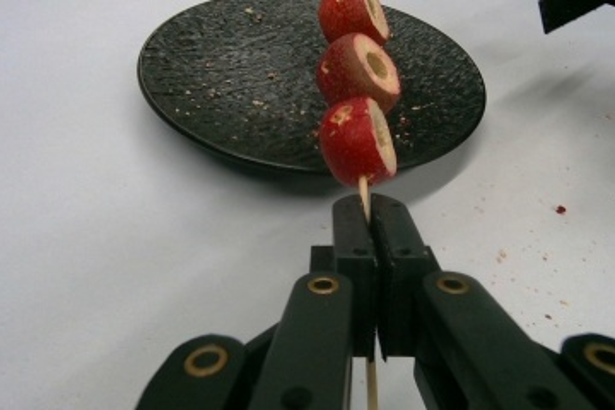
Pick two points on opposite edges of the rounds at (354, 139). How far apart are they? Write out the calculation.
Actual size ≈ 2.3 cm
Edge pixels: (342, 101), (369, 182)
Apparent size = √((369 - 342)² + (182 - 101)²) = 85 px
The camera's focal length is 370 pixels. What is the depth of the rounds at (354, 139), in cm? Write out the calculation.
Depth = focal length · actual size / apparent size = 370 · 2.3 / 85 = 10.0 cm
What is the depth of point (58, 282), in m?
0.142
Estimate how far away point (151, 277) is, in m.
0.148
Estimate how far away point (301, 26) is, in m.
0.277
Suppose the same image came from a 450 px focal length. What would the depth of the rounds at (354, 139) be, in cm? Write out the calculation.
Depth = focal length · actual size / apparent size = 450 · 2.3 / 85 = 12.2 cm
